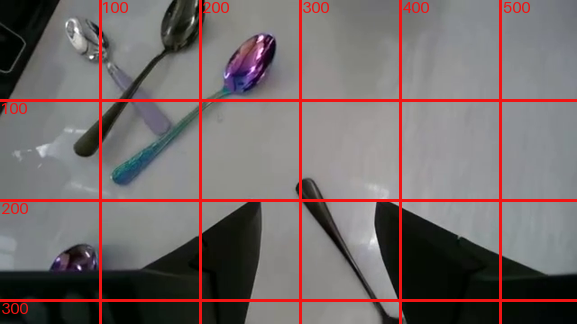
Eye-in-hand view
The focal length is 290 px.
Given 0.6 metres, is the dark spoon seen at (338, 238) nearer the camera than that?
Yes.
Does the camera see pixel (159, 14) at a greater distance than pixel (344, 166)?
Yes.
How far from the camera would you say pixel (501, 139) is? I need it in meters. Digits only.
0.274
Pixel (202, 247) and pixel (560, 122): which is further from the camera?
pixel (560, 122)
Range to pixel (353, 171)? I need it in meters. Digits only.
0.271
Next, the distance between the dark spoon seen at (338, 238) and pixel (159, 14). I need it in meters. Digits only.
0.310
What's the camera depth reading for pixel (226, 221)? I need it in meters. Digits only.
0.085
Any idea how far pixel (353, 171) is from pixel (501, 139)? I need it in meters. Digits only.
0.144
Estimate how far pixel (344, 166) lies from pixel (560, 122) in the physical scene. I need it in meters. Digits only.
0.211
